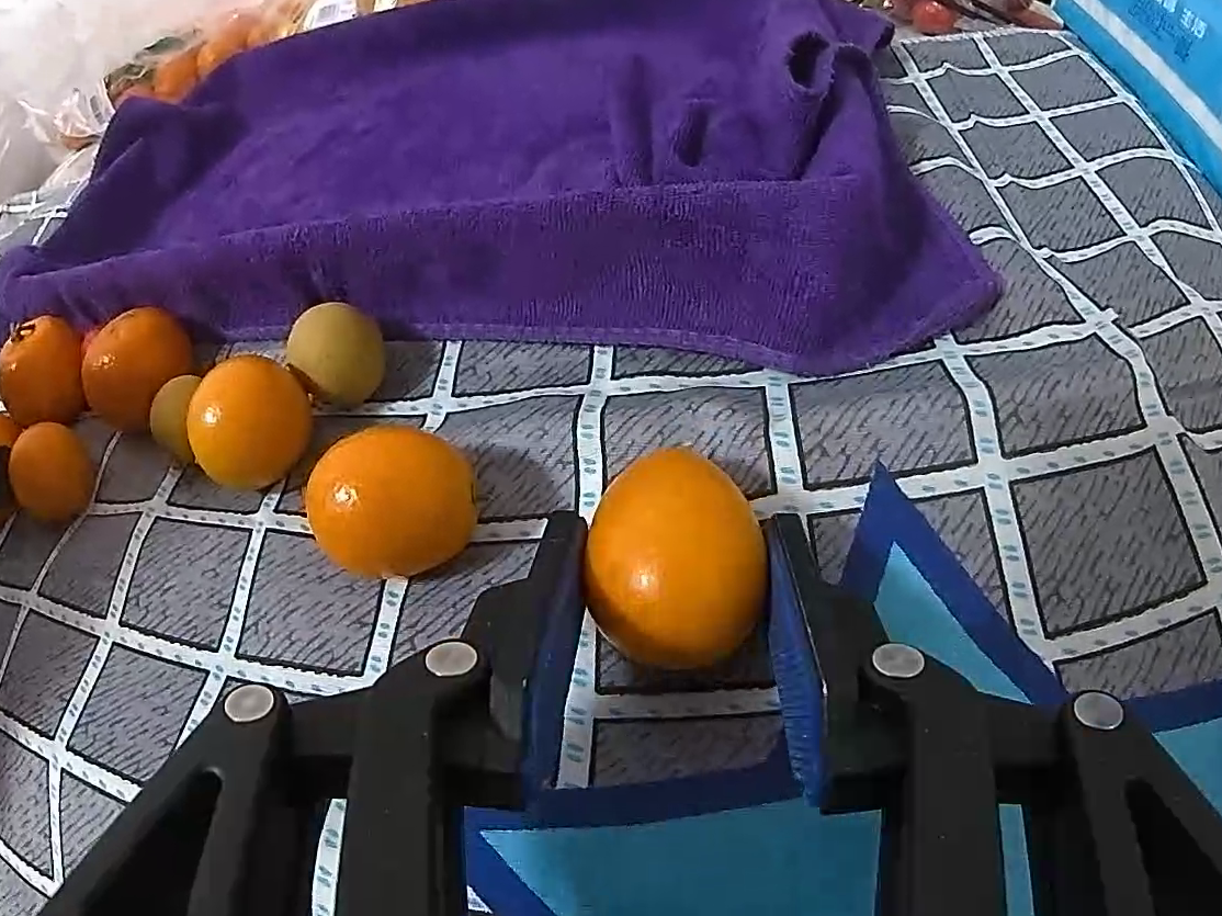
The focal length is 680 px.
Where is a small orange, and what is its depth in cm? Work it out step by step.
Position in the image: (675, 556)
Edges: (584, 558), (766, 558)
Size in the image = 766 - 584 = 182 px
Actual size: about 3.0 cm
Depth = focal length * actual size / size in the image = 680 * 3.0 / 182 = 11.2 cm
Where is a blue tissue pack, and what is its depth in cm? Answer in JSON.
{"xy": [1210, 64], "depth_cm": 17.1}
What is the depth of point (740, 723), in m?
0.105
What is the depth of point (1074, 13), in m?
0.250
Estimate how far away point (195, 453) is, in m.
0.138
